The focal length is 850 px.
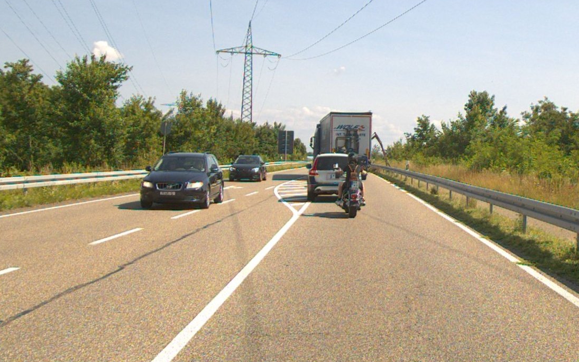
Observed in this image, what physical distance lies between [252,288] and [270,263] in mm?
2145

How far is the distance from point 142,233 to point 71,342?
9.68 meters

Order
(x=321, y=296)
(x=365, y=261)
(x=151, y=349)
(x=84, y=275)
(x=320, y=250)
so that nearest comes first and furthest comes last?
(x=151, y=349) < (x=321, y=296) < (x=84, y=275) < (x=365, y=261) < (x=320, y=250)

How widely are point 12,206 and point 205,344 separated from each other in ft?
54.4

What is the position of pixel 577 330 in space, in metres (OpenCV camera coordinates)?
(2.51, 1.25, 7.29)

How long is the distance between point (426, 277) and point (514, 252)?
3.03 m

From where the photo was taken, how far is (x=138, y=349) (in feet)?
22.3

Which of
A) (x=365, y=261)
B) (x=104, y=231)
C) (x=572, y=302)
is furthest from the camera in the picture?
(x=104, y=231)

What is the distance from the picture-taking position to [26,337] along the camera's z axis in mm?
7203

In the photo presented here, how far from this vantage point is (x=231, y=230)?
675 inches

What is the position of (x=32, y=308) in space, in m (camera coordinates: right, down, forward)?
(-2.52, 1.19, 8.82)

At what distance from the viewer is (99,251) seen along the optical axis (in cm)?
1351

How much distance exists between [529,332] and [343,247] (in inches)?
265

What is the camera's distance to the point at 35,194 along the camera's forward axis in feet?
82.4

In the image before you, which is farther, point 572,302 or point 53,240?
point 53,240

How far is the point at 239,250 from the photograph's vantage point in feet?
45.0

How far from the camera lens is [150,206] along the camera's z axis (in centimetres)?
2463

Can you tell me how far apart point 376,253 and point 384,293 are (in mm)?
3942

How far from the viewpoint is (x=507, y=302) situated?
8.76 metres

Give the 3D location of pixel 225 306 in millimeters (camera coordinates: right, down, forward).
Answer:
(-627, 1181, 8633)

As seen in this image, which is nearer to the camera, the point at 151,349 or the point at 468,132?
the point at 151,349

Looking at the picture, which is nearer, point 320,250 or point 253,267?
point 253,267

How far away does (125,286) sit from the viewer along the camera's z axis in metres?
10.0
